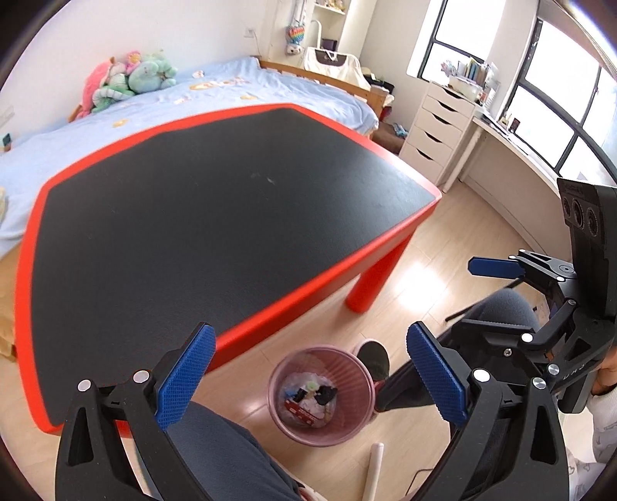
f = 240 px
What's the depth of the pink wastebasket at pixel <322, 397> in this frame? [inches] 21.5
What's the depth of the point at <115, 332> in this frame? [inches] 6.1
What's the depth of the point at <480, 160> in this frame? [inches] 57.7
What's the depth of the point at <250, 76> in this frame? [inches] 42.7
